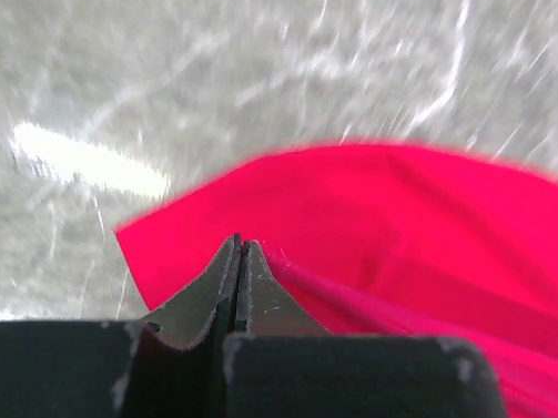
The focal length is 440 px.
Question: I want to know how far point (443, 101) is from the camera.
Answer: 35.6 cm

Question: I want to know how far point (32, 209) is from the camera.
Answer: 25.9 cm

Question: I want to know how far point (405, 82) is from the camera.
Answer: 34.6 cm

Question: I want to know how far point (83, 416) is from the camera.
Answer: 3.0 cm

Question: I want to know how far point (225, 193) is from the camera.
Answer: 29.6 cm

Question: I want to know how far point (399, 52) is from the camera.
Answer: 34.6 cm

